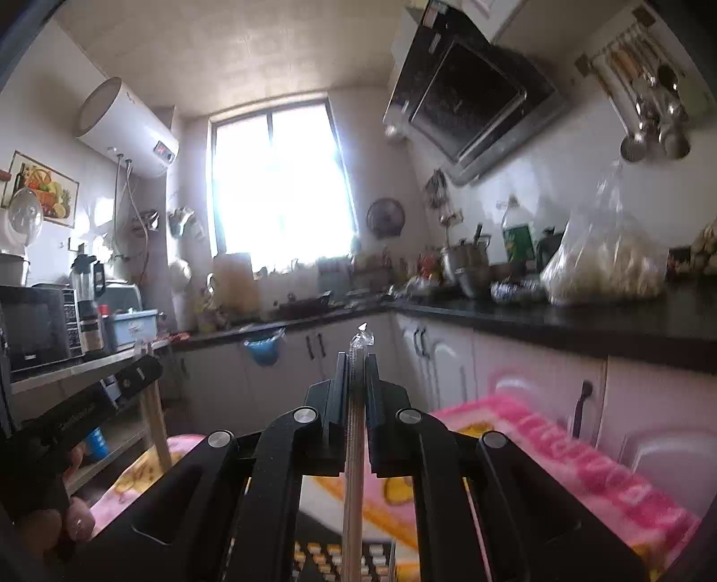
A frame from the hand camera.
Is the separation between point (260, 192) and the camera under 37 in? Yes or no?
no
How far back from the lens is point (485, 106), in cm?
about 81.0 cm
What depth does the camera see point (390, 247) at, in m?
about 1.988 m
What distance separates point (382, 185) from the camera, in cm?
about 201.8 cm
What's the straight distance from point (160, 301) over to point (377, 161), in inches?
about 76.3 in
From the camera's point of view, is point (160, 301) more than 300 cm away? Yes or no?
no
